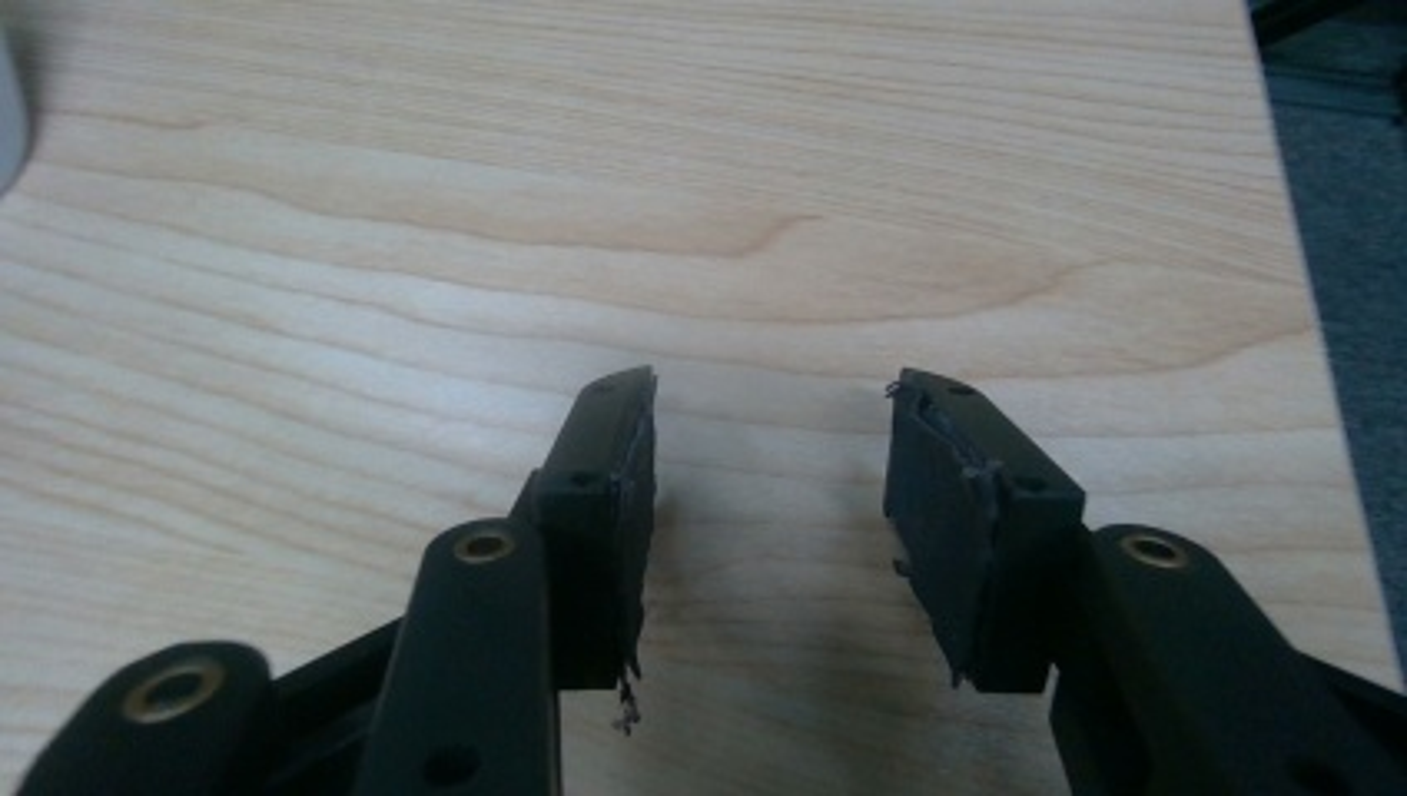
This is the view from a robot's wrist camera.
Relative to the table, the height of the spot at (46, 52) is zero centimetres.
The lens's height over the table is eleven centimetres.
